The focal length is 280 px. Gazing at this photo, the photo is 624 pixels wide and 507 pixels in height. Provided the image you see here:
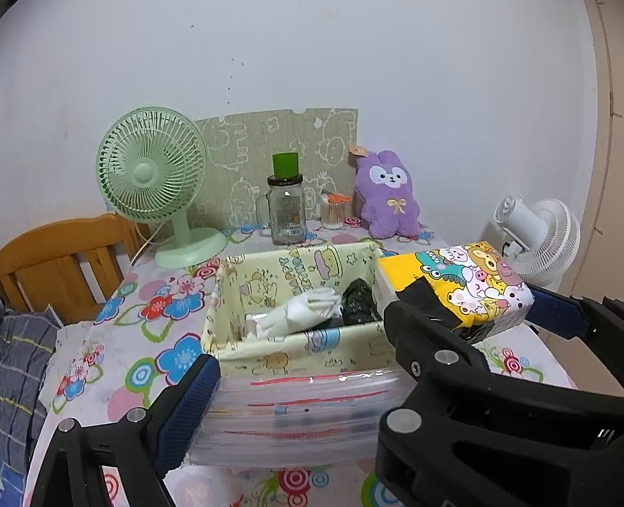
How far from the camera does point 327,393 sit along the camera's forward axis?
91 mm

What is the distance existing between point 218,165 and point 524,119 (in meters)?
0.945

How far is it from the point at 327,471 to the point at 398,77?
77.6cm

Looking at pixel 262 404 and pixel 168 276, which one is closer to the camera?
pixel 262 404

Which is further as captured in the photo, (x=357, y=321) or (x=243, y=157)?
(x=243, y=157)

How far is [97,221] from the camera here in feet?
1.951

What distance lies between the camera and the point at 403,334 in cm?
9.2

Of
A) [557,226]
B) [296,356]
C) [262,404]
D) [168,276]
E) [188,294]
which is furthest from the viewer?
[557,226]

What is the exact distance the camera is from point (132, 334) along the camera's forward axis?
35.4cm

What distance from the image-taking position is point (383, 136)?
650 mm

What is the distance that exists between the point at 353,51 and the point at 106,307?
769 millimetres

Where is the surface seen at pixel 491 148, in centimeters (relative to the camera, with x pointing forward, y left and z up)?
(68.3, -54.1, 33.8)

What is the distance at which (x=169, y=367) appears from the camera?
302 millimetres

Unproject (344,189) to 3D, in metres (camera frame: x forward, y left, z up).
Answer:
(0.703, -0.083, 0.166)

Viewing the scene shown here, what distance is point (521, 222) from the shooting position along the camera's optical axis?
60.2 cm

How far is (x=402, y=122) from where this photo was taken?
0.636m

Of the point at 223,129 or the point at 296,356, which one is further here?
the point at 223,129

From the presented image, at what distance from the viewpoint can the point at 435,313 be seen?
0.351 ft

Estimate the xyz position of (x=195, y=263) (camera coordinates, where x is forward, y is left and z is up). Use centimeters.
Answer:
(54.0, 23.9, -1.6)

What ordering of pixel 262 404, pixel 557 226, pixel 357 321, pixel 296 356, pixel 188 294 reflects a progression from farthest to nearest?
1. pixel 557 226
2. pixel 188 294
3. pixel 357 321
4. pixel 296 356
5. pixel 262 404

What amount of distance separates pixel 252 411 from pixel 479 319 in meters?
0.101

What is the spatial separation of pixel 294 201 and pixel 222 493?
19.60 inches

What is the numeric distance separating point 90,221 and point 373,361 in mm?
786
